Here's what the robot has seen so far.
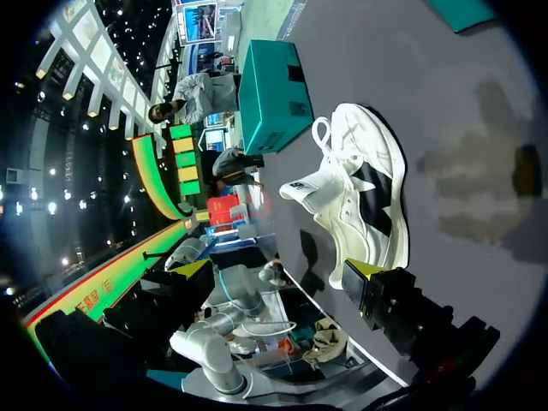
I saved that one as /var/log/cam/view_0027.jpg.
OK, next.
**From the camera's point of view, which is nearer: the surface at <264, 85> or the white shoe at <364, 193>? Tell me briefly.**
The white shoe at <364, 193> is closer to the camera.

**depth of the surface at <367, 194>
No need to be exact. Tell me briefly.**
About 21 centimeters from the camera.

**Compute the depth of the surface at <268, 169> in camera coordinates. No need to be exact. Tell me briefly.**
Approximately 97 centimeters.

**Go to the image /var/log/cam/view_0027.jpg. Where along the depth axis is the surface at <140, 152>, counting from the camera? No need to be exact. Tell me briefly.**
I'd estimate 529 centimeters.

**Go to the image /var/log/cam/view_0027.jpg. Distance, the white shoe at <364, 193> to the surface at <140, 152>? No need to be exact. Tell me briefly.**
Straight line: 752 centimeters.

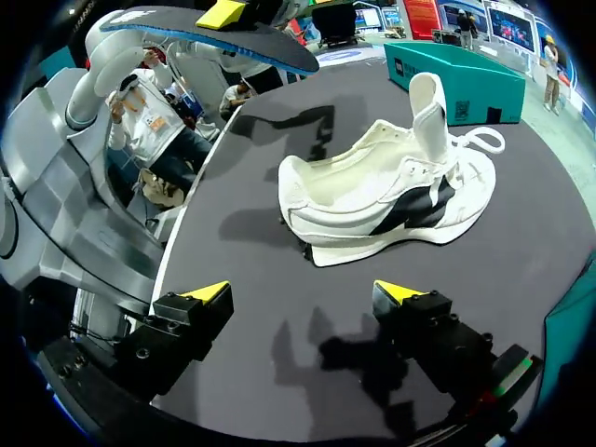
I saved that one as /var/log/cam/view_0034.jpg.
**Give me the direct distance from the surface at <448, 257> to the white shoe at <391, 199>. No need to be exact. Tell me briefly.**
roughly 12 centimeters

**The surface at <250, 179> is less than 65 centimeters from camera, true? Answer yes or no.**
yes

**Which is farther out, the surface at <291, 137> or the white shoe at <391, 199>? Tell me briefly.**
The surface at <291, 137> is deeper.

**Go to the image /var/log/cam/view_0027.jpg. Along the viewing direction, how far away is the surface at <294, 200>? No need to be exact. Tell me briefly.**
Around 68 centimeters.

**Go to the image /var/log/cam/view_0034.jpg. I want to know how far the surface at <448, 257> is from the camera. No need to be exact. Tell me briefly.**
I'd say 18 centimeters.

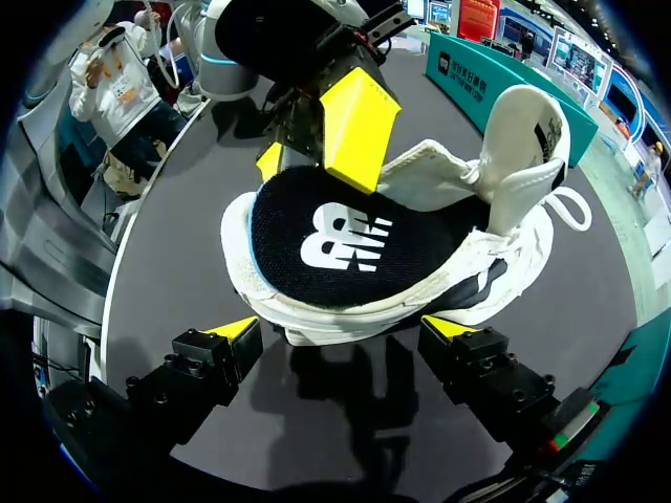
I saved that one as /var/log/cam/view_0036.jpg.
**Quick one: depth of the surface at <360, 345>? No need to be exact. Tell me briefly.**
I'd say 17 centimeters.

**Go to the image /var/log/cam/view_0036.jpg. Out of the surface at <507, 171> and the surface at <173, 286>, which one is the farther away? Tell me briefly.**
The surface at <173, 286> is further away.

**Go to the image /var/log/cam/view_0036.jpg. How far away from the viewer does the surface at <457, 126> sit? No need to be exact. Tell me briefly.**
Close to 31 centimeters.

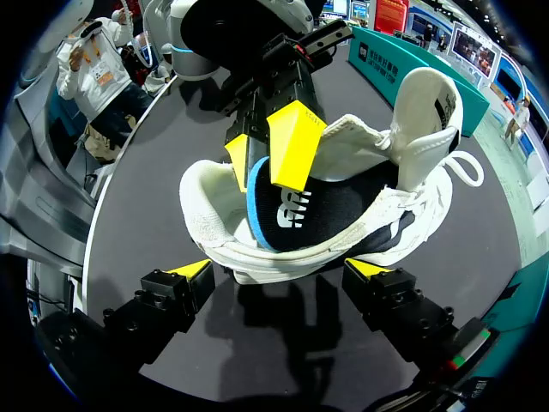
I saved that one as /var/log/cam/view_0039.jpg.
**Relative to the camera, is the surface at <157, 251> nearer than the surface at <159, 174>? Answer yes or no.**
yes

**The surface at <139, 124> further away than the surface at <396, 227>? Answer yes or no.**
yes

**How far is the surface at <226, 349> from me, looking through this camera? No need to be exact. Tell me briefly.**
I'd estimate 13 centimeters.

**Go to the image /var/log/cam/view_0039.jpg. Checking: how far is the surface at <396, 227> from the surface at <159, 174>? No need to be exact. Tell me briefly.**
About 32 centimeters.

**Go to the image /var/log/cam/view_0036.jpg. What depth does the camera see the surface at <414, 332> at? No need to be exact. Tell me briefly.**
The surface at <414, 332> sits about 17 centimeters away.

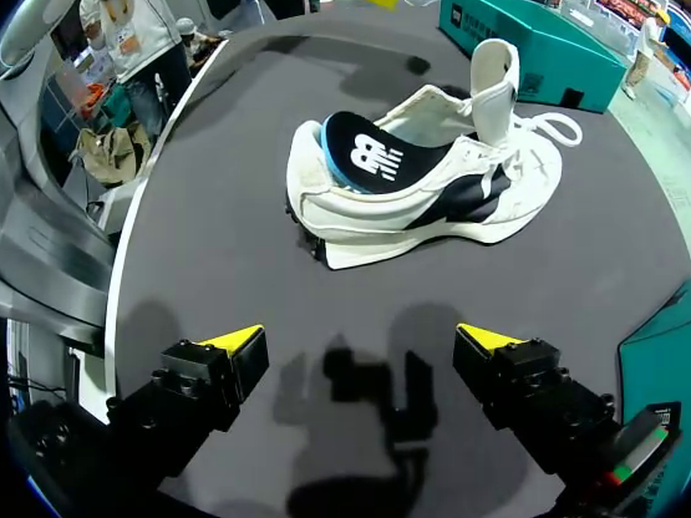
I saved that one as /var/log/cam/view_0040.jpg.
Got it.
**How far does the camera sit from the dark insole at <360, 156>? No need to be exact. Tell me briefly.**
The depth is 16 centimeters.

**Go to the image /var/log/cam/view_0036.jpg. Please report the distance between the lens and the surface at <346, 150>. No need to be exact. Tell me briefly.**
The depth is 7 centimeters.

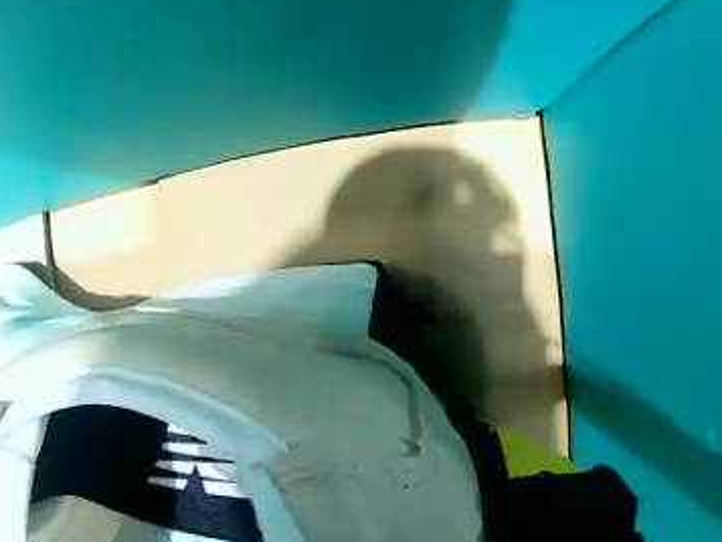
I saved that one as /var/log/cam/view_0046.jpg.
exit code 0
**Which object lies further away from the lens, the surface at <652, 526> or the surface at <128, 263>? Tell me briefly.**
The farther one is the surface at <128, 263>.

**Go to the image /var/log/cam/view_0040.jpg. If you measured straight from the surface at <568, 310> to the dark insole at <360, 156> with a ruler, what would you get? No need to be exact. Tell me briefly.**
Just about 25 centimeters.

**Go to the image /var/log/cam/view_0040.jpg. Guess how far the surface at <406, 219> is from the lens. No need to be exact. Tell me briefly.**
Roughly 18 centimeters from the viewpoint.

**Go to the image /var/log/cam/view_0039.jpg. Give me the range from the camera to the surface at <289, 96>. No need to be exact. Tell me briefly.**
It's 8 centimeters away.

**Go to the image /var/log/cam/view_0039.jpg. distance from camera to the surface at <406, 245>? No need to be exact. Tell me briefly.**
I'd estimate 14 centimeters.

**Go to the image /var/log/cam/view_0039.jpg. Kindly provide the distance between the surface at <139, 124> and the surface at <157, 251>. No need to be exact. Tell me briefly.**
39 centimeters or so.

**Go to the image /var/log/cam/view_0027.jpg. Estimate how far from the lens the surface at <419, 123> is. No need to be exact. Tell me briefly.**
Around 17 centimeters.

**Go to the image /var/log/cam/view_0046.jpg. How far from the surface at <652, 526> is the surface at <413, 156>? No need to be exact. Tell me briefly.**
Around 14 centimeters, point to point.

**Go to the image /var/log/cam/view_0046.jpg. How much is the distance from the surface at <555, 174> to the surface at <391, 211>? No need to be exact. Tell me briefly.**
approx 6 centimeters

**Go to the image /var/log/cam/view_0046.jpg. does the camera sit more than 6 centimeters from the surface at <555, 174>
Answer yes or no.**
yes

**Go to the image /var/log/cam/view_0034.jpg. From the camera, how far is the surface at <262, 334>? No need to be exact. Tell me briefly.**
Approximately 20 centimeters.

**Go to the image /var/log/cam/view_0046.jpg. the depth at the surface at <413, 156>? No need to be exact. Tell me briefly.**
It's about 14 centimeters away.

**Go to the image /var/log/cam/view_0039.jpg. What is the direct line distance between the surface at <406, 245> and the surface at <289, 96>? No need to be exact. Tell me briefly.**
approx 16 centimeters

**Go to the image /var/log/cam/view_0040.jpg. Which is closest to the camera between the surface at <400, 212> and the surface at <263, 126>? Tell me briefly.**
The surface at <400, 212> is nearer.

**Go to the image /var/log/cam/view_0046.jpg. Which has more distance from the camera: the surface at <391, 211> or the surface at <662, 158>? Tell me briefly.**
The more distant is the surface at <391, 211>.

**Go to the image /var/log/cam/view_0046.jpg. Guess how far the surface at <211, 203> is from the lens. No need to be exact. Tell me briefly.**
About 15 centimeters.

